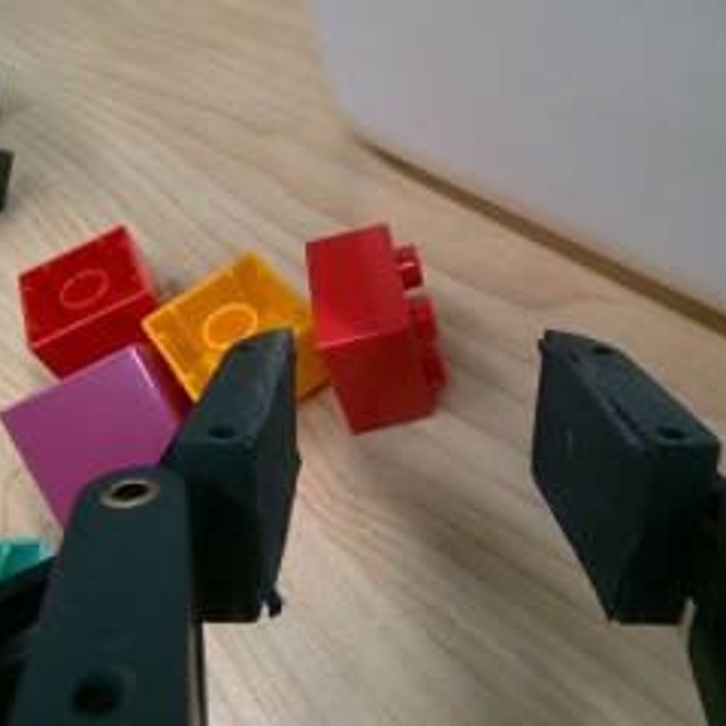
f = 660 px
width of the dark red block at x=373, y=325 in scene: 2.4 cm
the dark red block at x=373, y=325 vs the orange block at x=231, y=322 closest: the dark red block
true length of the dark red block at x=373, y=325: 4.3 cm
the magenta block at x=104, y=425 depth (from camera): 13.4 cm
